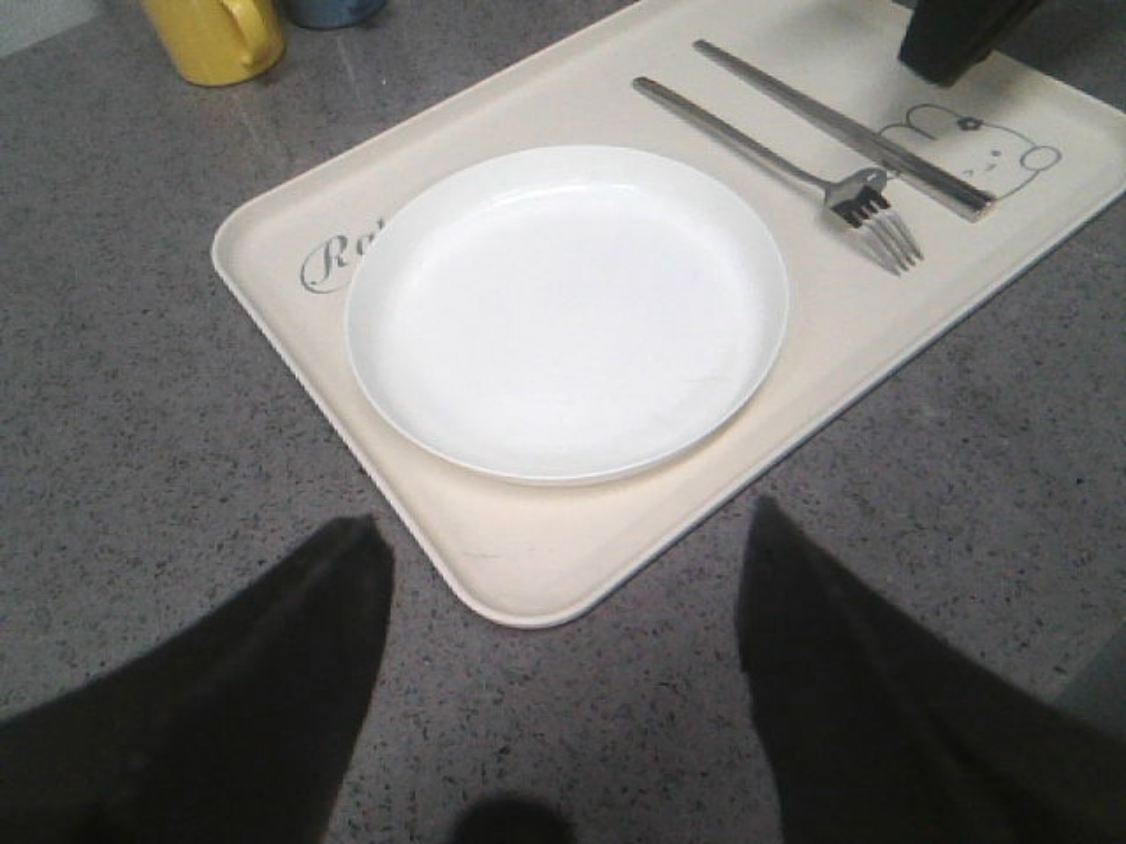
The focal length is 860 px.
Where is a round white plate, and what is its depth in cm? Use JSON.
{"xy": [569, 308], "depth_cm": 37.8}
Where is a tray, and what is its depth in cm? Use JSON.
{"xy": [530, 554], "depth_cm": 31.2}
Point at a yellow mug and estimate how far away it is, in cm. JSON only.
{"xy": [220, 43], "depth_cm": 48.7}
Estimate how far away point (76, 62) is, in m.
0.542
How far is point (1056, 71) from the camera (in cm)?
45.1
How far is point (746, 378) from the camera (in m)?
0.343
